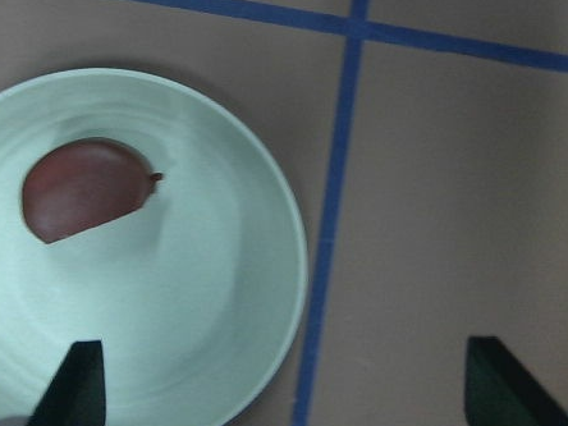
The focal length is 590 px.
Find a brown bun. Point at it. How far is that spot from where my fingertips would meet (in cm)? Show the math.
Where the fingertips would meet: pixel (280, 352), depth ~ 16.0 cm
Brown bun: pixel (85, 191), depth ~ 28.2 cm
Forward = object depth - fingertip depth = 28.2 - 16.0 = 12.2 cm
Right of the fingertips ~ -8.4 cm
Down from the fingertips ~ -3.3 cm
Distance = sqrt(forward**2 + right**2 + down**2) = sqrt(12.2**2 + (-8.4)**2 + (-3.3)**2) = 15.2 cm
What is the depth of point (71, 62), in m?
0.309
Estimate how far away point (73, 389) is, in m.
0.122
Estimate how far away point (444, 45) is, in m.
0.327
